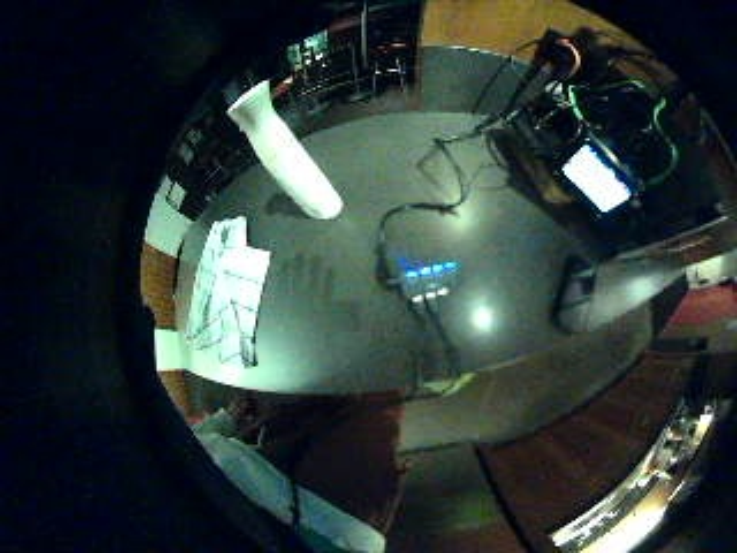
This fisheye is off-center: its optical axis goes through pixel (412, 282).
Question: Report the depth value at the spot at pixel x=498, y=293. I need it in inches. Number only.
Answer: 11.0

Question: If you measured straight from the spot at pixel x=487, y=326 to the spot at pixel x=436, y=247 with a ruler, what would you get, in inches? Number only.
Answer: 6.2

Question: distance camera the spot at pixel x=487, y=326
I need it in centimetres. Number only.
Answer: 27.0

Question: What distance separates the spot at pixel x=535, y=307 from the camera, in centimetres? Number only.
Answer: 27.3

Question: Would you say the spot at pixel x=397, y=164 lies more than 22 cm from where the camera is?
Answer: Yes

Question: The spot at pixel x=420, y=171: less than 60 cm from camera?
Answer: Yes

